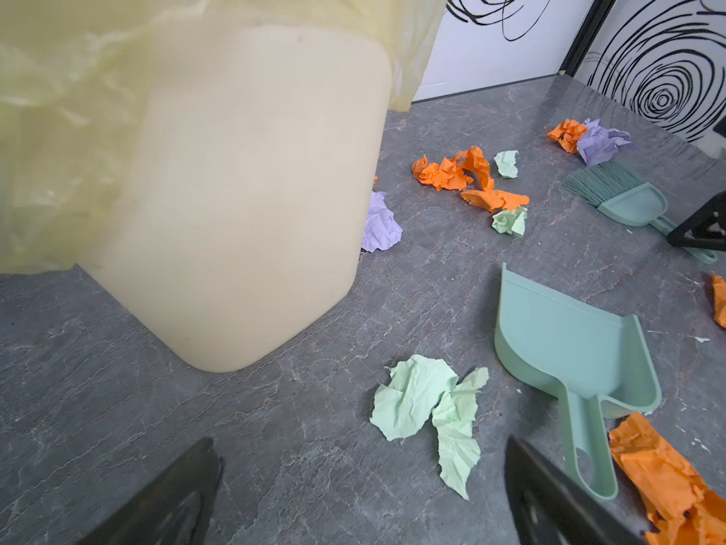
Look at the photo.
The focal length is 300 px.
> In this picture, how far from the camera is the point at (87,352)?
263 mm
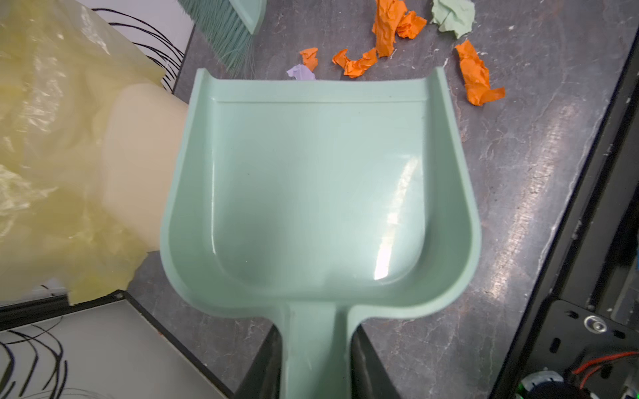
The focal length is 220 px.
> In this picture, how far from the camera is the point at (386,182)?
121 mm
